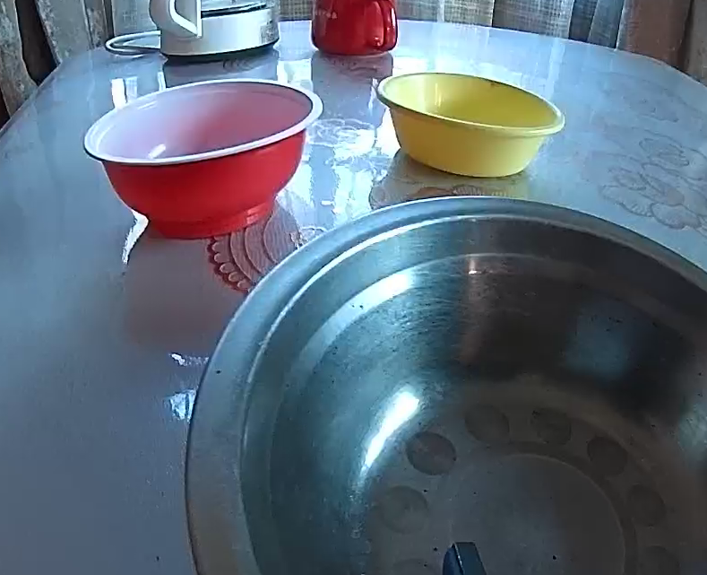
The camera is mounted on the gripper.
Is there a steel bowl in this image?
Yes
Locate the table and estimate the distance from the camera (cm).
(5, 433), 16.4 cm
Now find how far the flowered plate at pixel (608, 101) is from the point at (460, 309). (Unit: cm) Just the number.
No flowered plate visible
